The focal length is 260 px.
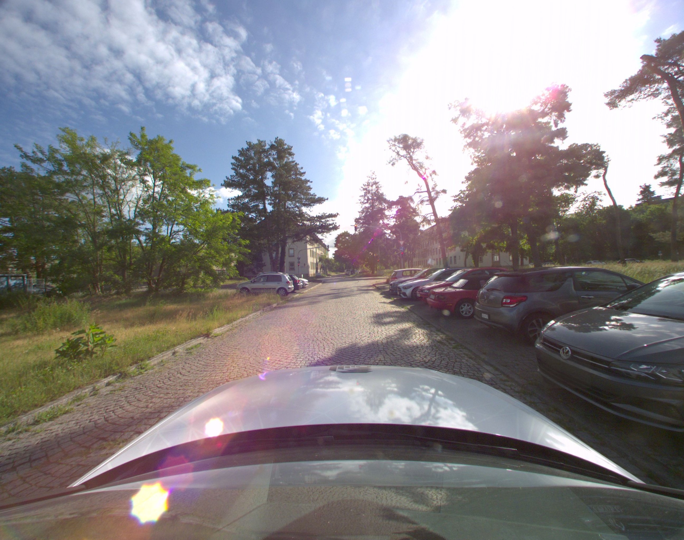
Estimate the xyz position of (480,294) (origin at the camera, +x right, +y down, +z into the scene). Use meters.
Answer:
(3.06, 0.58, 5.87)

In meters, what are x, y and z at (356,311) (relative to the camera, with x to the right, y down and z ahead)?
(0.36, 1.55, 9.30)

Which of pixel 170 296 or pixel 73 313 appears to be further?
pixel 170 296

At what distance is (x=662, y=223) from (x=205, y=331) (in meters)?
112

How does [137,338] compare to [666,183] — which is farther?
[666,183]

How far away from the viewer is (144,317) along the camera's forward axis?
949 centimetres

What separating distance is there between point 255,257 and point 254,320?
183 feet

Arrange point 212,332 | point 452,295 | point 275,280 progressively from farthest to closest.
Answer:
point 275,280 > point 452,295 > point 212,332

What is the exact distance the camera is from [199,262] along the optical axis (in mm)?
14519

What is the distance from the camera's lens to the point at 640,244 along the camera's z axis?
77.1m

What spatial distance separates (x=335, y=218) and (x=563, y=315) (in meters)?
36.7

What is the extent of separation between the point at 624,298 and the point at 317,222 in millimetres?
35929

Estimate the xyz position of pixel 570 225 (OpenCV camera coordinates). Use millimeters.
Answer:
(68497, -12895, 78417)

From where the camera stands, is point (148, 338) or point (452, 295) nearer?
point (148, 338)

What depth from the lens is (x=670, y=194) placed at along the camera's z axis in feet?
132

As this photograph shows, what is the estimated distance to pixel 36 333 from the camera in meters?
7.19

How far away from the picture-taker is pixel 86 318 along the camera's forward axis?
775 centimetres

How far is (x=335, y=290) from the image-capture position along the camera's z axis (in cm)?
1998

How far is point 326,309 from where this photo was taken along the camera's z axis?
1019cm

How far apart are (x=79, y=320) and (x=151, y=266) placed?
31.5 ft

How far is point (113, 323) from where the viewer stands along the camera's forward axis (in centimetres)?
836

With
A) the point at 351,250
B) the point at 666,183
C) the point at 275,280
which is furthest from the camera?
the point at 351,250

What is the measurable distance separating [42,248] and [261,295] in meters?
11.3
